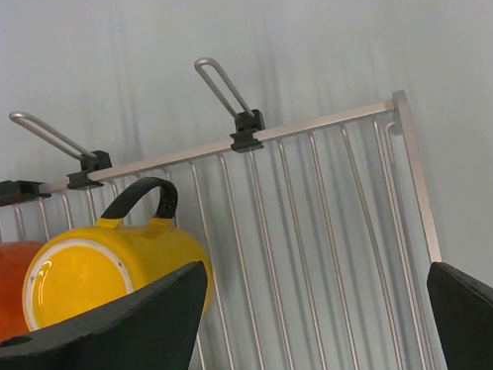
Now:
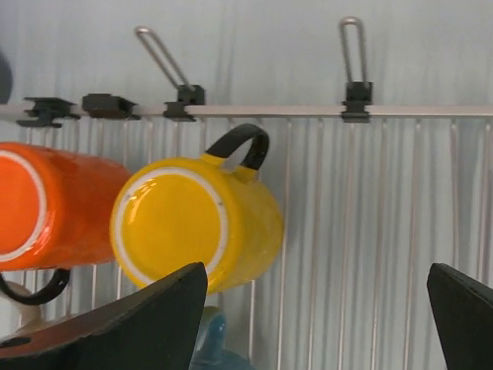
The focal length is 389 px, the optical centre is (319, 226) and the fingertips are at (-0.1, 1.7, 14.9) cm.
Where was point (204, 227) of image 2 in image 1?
[110, 290]
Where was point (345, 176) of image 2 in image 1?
[260, 202]
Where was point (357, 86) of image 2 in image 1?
[243, 116]
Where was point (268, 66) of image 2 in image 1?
[169, 115]
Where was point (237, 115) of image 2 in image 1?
[140, 170]
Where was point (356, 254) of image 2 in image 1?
[295, 275]
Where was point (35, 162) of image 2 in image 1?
out of view
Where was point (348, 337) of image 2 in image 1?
[305, 358]
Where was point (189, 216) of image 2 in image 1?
[95, 284]
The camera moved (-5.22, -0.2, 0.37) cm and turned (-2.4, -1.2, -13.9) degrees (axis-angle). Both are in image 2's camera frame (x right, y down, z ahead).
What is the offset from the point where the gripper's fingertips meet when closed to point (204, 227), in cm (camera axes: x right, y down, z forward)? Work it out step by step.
Same point in image 1: (110, 290)
Lens distortion: small
With the camera's turn undone = (110, 290) rotated by (2.4, 1.2, 13.9) degrees = (114, 223)
Parallax in x = 114 - 204 = -90 px
Pixels from centre = 114 - 319 = -205 px
Depth = (focal length × move right - pixels from centre × move ahead) / parallax = (389 × (-5.22) - (-205) × 0.37) / (-90) = (-2030.58 - (-75.85)) / (-90) = -1954.73 / (-90) = 21.7 cm
Right of the camera = (x - centre x) × depth / focal length = (204 - 319) × 21.7 / 389 = -6.4 cm
Down from the camera = (y - centre y) × depth / focal length = (227 - 226) × 21.7 / 389 = 0.1 cm
From the fingertips = (right, down, depth) - fingertips = (-6.4, 0.1, 21.7) - (-0.1, 1.7, 14.9) = (-6.3, -1.6, 6.8) cm
Is that point where the fingertips would close? no
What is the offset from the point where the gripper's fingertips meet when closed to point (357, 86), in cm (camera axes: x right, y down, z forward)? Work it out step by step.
Same point in image 1: (243, 116)
Lens distortion: small
With the camera's turn undone = (243, 116) rotated by (2.4, 1.2, 13.9) degrees = (281, 84)
Parallax in x = 281 - 357 = -76 px
Pixels from centre = 281 - 319 = -38 px
Depth = (focal length × move right - pixels from centre × move ahead) / parallax = (389 × (-5.22) - (-38) × 0.37) / (-76) = (-2030.58 - (-14.06)) / (-76) = -2016.52 / (-76) = 26.5 cm
Right of the camera ≈ 2.7 cm
Down from the camera ≈ -9.7 cm
From the fingertips = (right, down, depth) - fingertips = (2.7, -9.7, 26.5) - (-0.1, 1.7, 14.9) = (2.8, -11.4, 11.6) cm
Is that point where the fingertips would close? no
